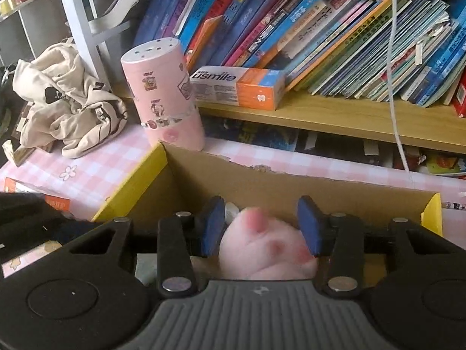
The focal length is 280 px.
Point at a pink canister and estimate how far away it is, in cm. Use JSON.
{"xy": [163, 95], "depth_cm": 33.9}
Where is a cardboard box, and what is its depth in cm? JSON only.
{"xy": [269, 182], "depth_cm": 22.3}
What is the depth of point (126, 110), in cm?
50.2
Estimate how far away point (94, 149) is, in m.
0.457
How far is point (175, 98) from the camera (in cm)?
35.1
